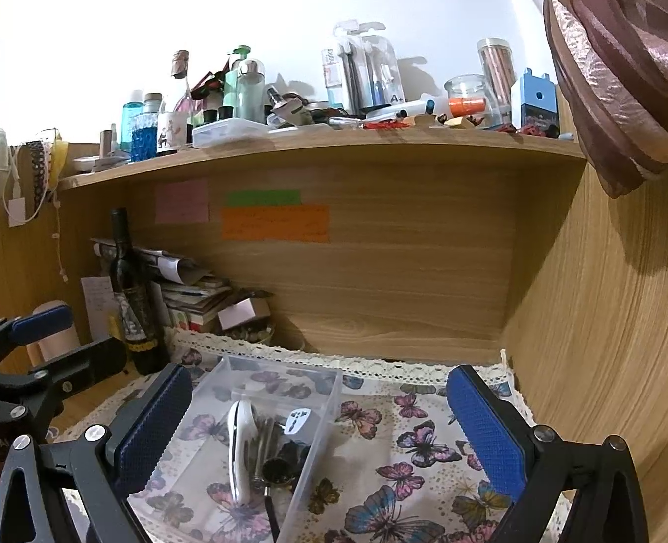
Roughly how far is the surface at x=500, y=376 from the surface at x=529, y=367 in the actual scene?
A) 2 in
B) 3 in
B
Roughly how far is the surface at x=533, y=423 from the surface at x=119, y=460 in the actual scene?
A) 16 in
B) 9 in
A
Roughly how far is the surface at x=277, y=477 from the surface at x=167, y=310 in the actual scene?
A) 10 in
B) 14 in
B
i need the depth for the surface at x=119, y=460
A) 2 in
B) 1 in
A
